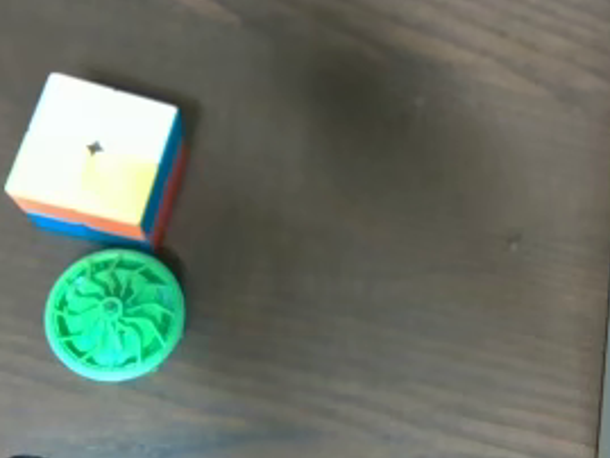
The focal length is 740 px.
Using depth, how far is the spot at pixel <481, 400> from the spot at pixel <397, 132>? Answer: As the crow flies, the spot at pixel <481, 400> to the spot at pixel <397, 132> is 13.2 centimetres.
i need the depth for the spot at pixel <397, 132> Answer: The range from the camera to the spot at pixel <397, 132> is 35.5 centimetres.
How far from the camera would you say the spot at pixel <481, 400> is? Answer: The spot at pixel <481, 400> appears at a camera distance of 32.6 centimetres.
